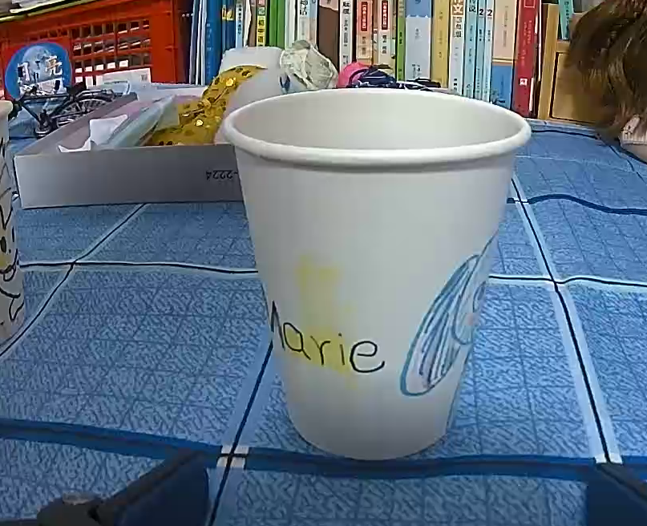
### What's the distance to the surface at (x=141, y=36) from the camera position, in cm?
58.3cm

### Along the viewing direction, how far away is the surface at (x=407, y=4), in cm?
58.6cm

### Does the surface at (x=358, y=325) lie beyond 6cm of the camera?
yes

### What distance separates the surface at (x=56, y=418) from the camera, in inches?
6.9in

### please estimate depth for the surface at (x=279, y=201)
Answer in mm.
127mm

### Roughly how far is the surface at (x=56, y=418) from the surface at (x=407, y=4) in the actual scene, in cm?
54.8cm

